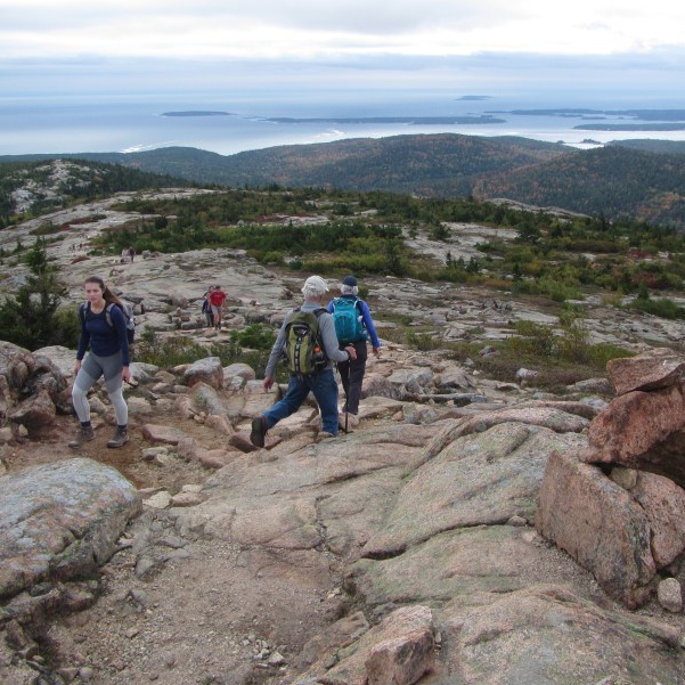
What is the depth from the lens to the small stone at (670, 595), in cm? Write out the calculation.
Edges: (671, 577), (671, 612)
True size parallel to the image plane ≈ 20.9 cm
Size in pixels = 612 − 577 = 35 px
Focal length ≈ 660 px
Depth = focal length × true size ÷ size in pixels = 660 × 20.9 ÷ 35 = 394.1 cm
